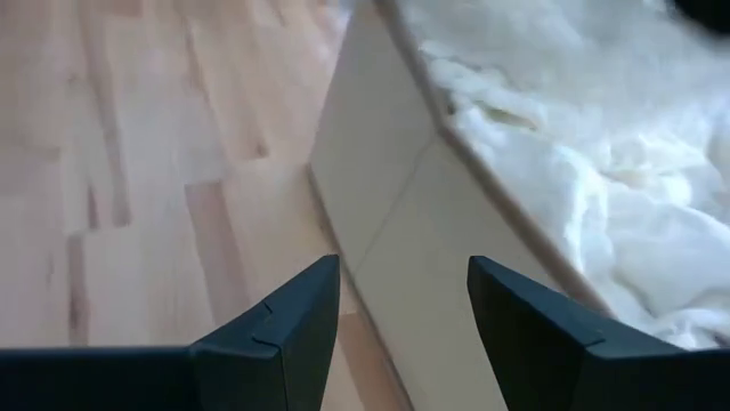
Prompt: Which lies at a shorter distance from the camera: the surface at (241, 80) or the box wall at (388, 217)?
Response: the box wall at (388, 217)

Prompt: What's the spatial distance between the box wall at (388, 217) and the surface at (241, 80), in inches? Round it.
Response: about 11 in

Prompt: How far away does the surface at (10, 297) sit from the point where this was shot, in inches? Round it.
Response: about 10 in

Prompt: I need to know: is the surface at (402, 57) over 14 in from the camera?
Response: no

